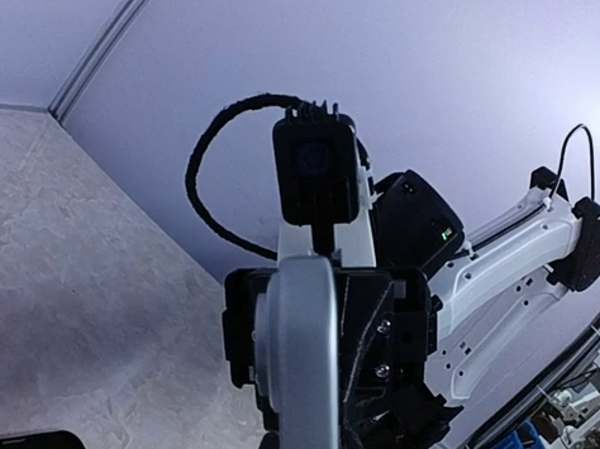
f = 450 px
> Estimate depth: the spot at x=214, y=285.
Maybe 668 millimetres.
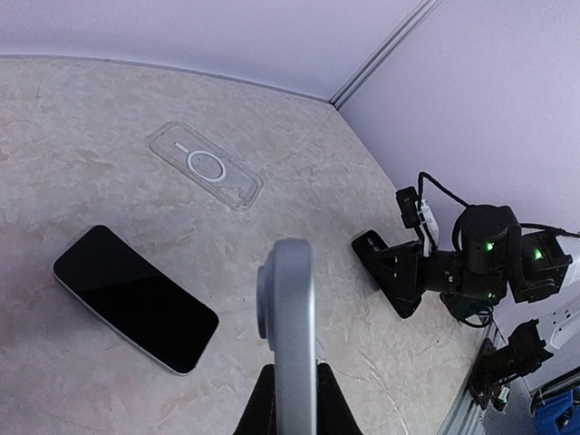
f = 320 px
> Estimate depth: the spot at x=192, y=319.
Maybe 261 millimetres.
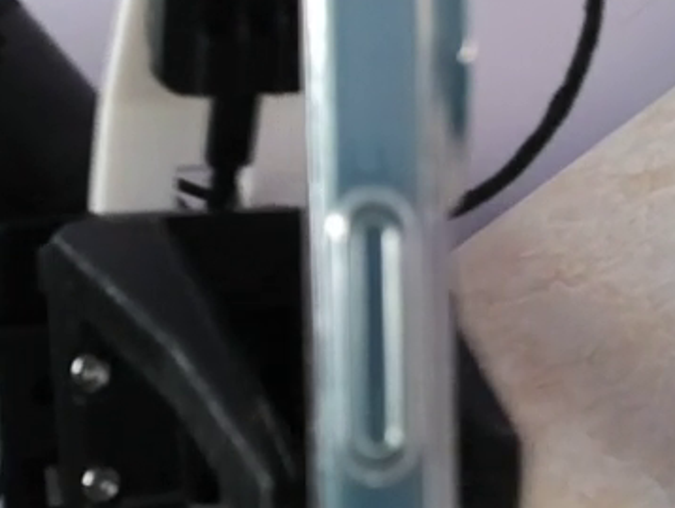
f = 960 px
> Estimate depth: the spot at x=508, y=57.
Maybe 689 millimetres.
